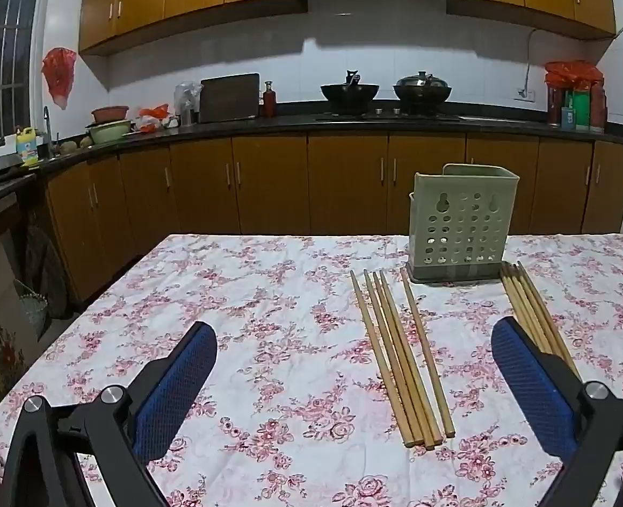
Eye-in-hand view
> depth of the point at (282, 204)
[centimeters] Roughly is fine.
162 centimeters
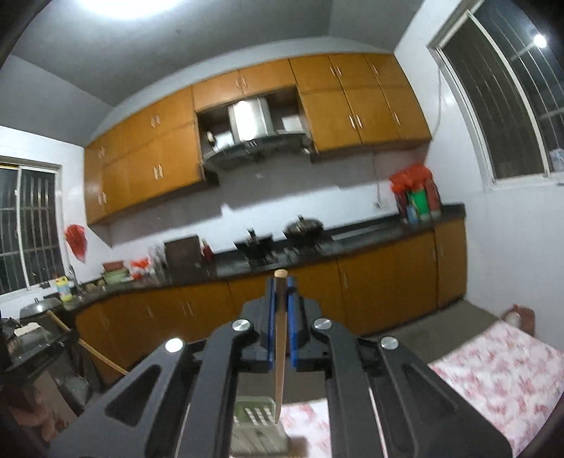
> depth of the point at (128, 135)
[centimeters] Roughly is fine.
161 centimeters
